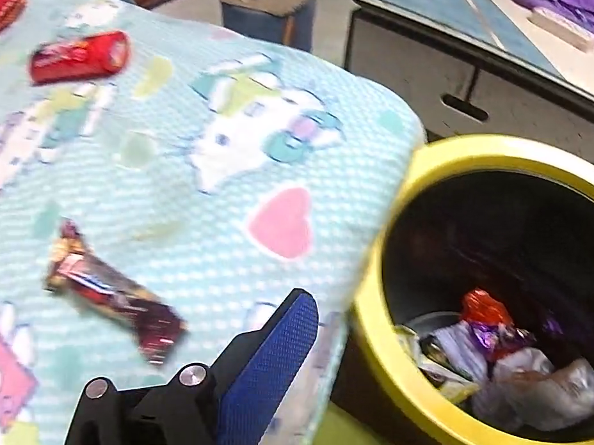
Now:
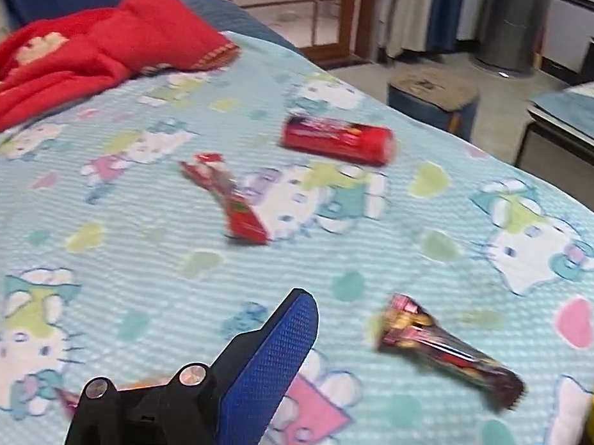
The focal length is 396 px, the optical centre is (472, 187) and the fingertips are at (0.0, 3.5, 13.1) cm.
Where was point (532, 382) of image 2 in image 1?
[208, 315]
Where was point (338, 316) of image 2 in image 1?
[31, 258]
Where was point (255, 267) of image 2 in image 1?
out of view
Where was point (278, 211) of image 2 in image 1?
[11, 156]
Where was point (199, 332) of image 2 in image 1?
out of view
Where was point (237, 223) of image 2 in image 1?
out of view
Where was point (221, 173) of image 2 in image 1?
out of view
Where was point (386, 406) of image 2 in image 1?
[53, 362]
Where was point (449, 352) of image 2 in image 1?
[88, 285]
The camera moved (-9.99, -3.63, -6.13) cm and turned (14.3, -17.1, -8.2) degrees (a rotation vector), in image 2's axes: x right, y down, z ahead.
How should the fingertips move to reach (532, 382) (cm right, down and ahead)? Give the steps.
In image 1: (208, 315)
Lens distortion: too large to triangulate
Estimated depth ≈ 18.8 cm
Right of the camera ≈ 3.2 cm
Down from the camera ≈ 10.2 cm
From the fingertips = (right, down, depth) - fingertips = (3.2, 10.2, 18.8) - (0.0, 3.5, 13.1) = (3.2, 6.7, 5.7) cm
Between the fingers? no
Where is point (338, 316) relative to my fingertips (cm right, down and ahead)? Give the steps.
In image 1: (31, 258)
Lens distortion: too large to triangulate
Estimated depth ≈ 19.8 cm
Right of the camera ≈ -7.3 cm
Down from the camera ≈ 7.0 cm
From the fingertips = (right, down, depth) - fingertips = (-7.3, 7.0, 19.8) - (0.0, 3.5, 13.1) = (-7.3, 3.5, 6.7) cm
Between the fingers? no
